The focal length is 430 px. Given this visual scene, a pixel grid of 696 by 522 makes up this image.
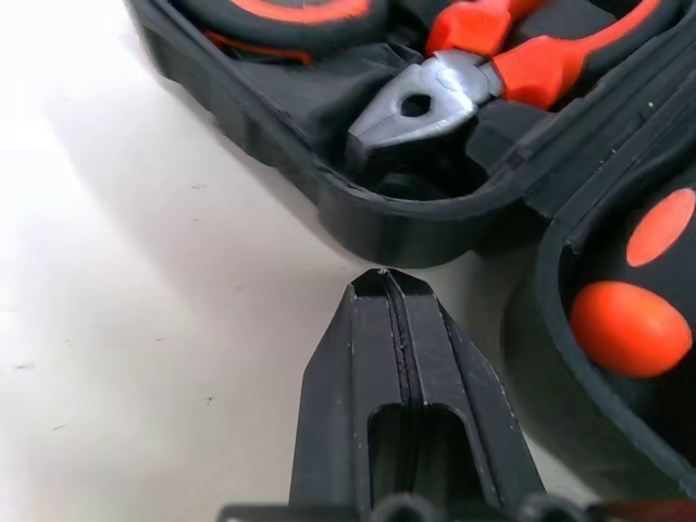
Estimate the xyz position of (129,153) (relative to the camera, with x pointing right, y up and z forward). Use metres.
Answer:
(-0.062, 0.031, 0.122)

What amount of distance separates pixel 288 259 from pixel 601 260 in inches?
2.86

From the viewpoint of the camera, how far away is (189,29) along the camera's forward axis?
0.107 metres

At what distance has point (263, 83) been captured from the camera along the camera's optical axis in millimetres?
106

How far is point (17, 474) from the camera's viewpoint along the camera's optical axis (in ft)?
0.265

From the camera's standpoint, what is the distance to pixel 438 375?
0.062 m

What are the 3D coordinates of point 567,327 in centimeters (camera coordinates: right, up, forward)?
(4.0, -1.2, 7.7)

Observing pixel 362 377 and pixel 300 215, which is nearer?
pixel 362 377

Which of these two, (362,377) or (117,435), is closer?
(362,377)

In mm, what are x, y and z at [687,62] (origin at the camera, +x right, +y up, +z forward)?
(90, 53, 111)

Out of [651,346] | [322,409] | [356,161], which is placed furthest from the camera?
[356,161]

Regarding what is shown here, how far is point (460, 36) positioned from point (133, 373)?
122 mm

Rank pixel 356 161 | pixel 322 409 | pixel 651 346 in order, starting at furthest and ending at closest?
pixel 356 161, pixel 651 346, pixel 322 409

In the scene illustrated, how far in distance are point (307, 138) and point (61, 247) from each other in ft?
0.220

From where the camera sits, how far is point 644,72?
109 mm

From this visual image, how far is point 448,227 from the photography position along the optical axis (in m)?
0.090

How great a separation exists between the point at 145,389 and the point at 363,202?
0.061 m

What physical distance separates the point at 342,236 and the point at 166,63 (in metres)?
0.074

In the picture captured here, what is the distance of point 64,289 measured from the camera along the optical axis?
100 mm

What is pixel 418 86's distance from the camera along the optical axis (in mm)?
109

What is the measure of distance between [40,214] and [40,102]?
0.141 ft

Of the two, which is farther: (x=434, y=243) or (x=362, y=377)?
(x=434, y=243)

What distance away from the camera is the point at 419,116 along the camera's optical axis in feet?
0.350
